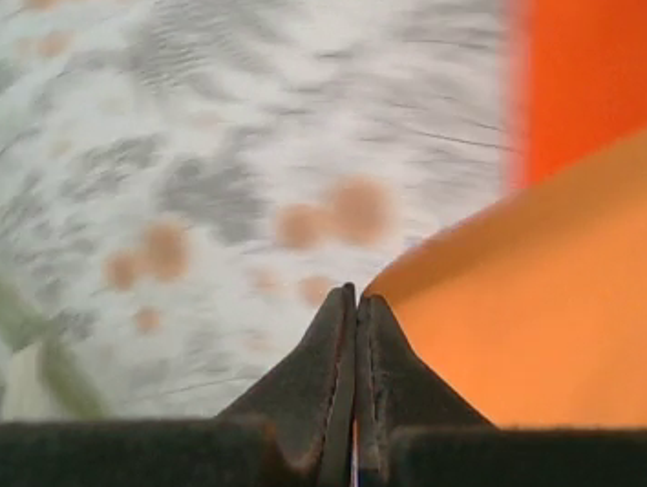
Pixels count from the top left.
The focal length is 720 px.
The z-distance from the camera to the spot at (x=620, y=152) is 32.4 cm.
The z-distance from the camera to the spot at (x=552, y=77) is 33.8 cm.
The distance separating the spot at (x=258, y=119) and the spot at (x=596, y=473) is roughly 40.5 cm.
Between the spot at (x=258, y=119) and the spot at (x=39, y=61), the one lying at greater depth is the spot at (x=39, y=61).
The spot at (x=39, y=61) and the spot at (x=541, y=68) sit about 34.9 cm from each other.
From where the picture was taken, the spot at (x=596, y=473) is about 3.3 cm away.
